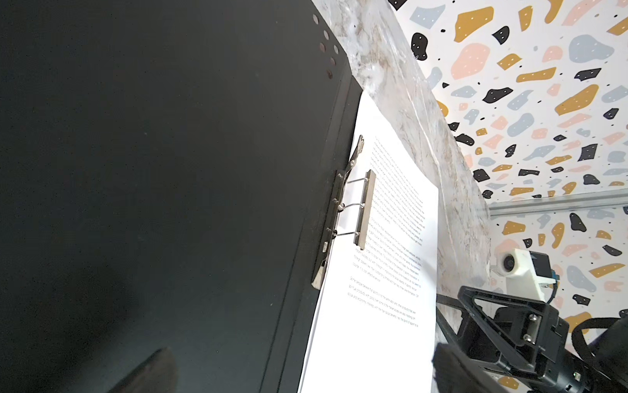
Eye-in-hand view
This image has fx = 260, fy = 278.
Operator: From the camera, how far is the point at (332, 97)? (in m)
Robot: The point at (332, 97) sits about 0.239 metres away.
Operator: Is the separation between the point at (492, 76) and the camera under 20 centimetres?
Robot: No.
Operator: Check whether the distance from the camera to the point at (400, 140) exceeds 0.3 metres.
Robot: Yes.
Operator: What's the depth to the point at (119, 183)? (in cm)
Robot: Its depth is about 11.0 centimetres.
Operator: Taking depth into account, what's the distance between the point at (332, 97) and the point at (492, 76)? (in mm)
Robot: Around 393 millimetres.
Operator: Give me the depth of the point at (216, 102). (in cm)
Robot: I'd say 15.1 centimetres.
